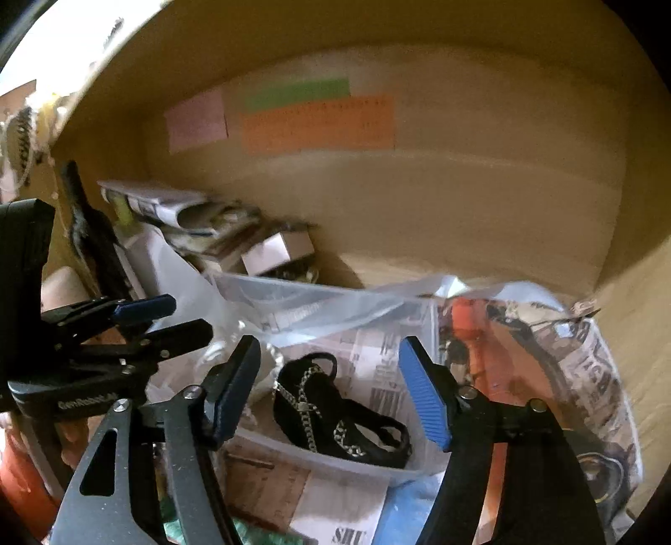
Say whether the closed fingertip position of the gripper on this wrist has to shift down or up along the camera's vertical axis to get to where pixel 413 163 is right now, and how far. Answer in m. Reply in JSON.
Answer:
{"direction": "up", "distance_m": 0.166}

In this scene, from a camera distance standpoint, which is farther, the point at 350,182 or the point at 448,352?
the point at 350,182

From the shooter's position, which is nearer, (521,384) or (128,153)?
(521,384)

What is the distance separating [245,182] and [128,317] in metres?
0.27

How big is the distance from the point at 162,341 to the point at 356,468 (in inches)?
5.13

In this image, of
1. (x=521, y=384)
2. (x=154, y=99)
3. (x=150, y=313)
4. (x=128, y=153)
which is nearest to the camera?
(x=150, y=313)

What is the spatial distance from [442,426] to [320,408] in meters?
0.10

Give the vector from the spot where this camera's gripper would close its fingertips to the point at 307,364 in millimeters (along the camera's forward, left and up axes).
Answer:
(58, 18, -29)

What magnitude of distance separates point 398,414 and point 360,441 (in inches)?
3.67

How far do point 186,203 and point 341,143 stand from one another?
0.665 ft

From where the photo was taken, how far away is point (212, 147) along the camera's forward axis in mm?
339

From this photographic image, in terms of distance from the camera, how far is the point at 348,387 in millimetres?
242

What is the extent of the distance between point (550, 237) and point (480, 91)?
7.54 inches

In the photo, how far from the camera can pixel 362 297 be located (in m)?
0.25

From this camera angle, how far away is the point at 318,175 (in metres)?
0.31

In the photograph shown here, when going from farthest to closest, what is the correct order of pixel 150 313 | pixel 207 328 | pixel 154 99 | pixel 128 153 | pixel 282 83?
pixel 128 153 → pixel 154 99 → pixel 282 83 → pixel 150 313 → pixel 207 328

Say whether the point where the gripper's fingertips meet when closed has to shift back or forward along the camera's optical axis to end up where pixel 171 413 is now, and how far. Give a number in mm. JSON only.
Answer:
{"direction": "back", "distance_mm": 67}

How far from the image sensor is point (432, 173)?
26.0 centimetres

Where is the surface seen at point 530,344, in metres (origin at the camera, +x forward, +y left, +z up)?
(0.252, -0.260, -0.086)

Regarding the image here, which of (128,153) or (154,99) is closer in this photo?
(154,99)

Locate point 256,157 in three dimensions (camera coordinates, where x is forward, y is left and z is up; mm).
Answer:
(328, 104, 169)

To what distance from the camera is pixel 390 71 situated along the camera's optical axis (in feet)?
0.68

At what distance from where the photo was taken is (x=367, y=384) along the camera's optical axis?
0.795ft

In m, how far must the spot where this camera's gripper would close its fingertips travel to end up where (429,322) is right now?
0.12

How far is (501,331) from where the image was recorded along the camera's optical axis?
282 millimetres

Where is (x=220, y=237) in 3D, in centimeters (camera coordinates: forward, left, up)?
(29.6, 13.4, 4.9)

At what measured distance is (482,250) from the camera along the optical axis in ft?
0.93
